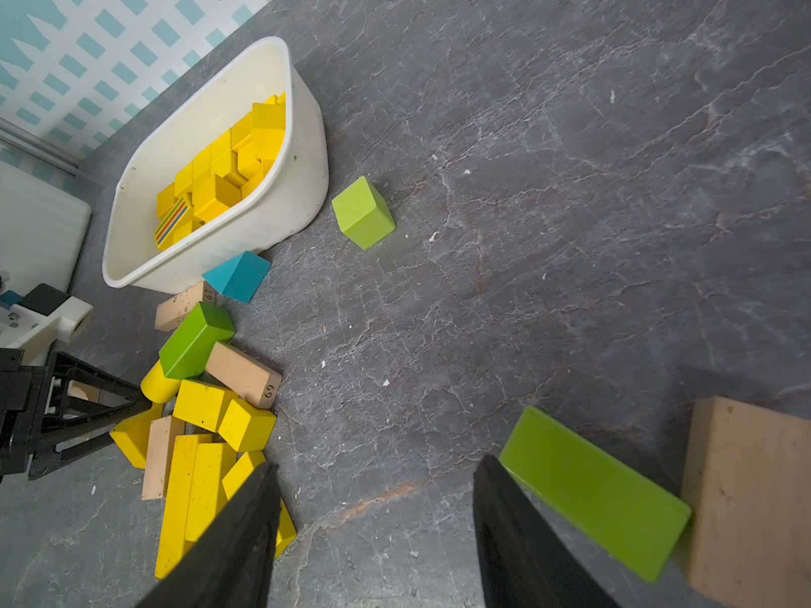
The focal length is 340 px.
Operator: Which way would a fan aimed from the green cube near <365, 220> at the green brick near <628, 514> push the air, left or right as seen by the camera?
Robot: Right
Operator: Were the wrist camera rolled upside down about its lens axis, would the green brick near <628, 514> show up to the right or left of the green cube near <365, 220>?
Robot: Left
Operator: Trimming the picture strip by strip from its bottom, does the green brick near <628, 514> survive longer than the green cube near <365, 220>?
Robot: No
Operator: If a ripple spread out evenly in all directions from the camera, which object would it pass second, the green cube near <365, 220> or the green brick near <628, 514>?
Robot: The green cube
